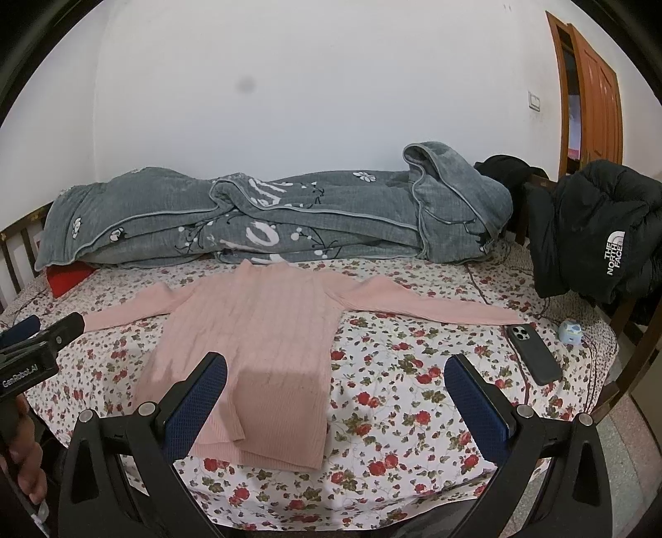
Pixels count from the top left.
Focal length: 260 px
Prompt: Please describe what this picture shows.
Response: A pink long-sleeved knit garment lies spread on a bed with a floral sheet, with a folded grey blanket behind it, a dark phone to its right, a black jacket at the bed's edge and black gripper jaws in the foreground.

Prompt: The dark phone @ (533, 351) is how far from the surface at (390, 82)? Tell me briefly.
Response: Straight line: 1029 mm.

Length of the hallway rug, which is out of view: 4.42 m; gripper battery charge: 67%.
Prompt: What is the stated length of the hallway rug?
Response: 4.42 m

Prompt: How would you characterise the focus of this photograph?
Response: Generally sharp and clear

